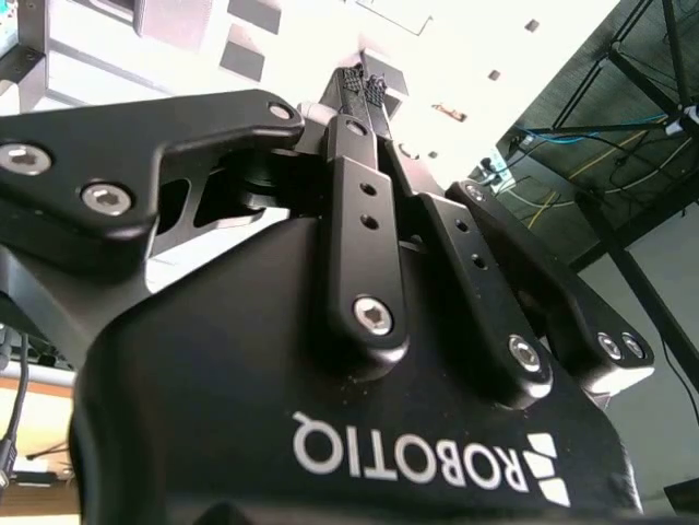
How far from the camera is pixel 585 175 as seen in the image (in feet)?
4.676

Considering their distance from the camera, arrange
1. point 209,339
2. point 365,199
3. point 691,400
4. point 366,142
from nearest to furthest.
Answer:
point 209,339
point 365,199
point 366,142
point 691,400

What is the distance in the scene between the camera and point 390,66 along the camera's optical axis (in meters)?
0.317

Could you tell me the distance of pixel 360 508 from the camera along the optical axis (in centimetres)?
5.6

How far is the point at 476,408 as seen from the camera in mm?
75

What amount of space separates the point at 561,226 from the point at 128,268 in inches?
68.79

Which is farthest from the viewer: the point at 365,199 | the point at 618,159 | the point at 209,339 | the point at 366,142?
the point at 618,159

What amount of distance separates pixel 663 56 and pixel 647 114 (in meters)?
0.172

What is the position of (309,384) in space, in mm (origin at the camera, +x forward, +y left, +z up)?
(66, 6, -19)

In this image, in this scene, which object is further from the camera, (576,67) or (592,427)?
(576,67)

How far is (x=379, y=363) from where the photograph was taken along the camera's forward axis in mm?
68

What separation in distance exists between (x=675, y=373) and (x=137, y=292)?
1.389 m

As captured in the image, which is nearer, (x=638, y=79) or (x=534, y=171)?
(x=638, y=79)

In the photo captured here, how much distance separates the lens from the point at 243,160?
0.112 metres

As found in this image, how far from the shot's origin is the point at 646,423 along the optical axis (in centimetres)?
121.1

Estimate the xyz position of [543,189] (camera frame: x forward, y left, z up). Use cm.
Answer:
(145.4, -66.3, 24.0)

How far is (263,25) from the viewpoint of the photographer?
0.875 ft

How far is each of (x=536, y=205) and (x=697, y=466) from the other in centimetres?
86.1

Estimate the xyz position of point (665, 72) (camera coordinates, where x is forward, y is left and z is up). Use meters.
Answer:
(1.161, -0.867, 0.511)

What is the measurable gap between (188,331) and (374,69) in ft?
0.932

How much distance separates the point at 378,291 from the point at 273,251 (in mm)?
22

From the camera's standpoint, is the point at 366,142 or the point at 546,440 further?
the point at 366,142

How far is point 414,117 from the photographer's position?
348 millimetres
